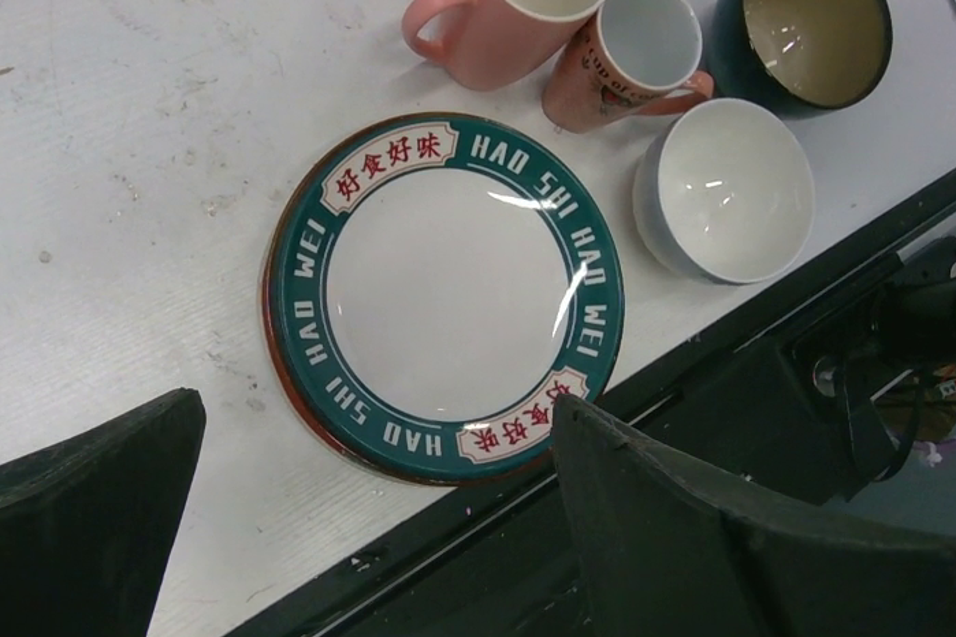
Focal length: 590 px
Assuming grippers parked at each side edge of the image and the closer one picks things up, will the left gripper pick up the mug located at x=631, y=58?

no

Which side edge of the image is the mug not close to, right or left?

left

